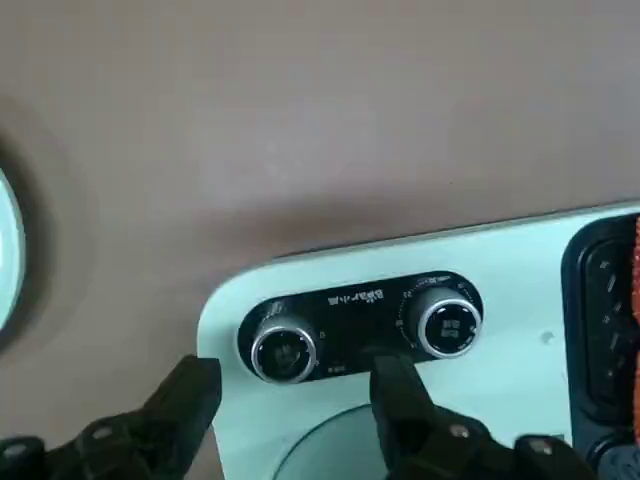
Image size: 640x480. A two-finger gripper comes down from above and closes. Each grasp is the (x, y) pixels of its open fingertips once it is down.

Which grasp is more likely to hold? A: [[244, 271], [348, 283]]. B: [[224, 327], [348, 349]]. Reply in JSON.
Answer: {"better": "B", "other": "misses"}

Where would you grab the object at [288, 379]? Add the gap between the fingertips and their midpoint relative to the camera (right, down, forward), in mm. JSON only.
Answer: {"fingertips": [[235, 336], [336, 351]], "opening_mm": 55, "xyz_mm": [-20, 53, 206]}

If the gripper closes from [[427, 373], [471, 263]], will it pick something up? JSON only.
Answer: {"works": true}

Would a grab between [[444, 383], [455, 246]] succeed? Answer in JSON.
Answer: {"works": true}

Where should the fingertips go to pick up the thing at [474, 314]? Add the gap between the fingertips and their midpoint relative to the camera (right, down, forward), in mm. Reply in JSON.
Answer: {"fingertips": [[397, 353], [475, 281]], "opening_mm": 56, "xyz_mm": [60, 39, 206]}

